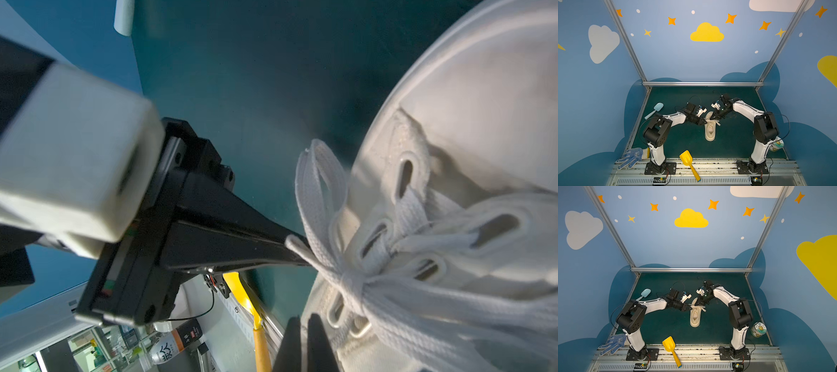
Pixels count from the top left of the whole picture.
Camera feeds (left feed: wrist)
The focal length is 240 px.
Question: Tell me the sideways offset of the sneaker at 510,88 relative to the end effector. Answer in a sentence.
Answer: The sideways correction needed to align the end effector with the sneaker at 510,88 is 6.4 cm right.

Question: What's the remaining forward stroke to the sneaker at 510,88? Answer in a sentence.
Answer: Counting only the direction the gripper points, the sneaker at 510,88 is ahead of the jaw tips by 1.4 cm.

